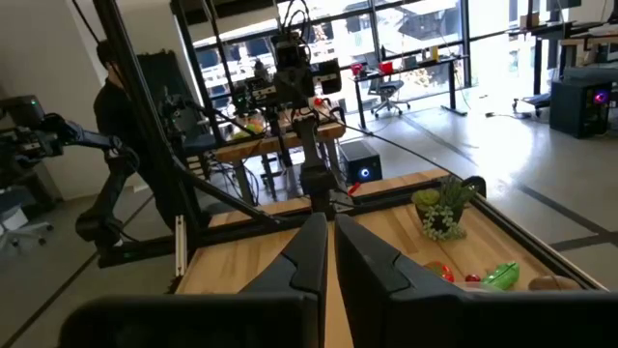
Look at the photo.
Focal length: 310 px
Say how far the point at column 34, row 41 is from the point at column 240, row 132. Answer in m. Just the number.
2.96
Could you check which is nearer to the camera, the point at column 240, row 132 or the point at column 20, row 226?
point at column 240, row 132
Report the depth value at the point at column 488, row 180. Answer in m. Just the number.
2.69
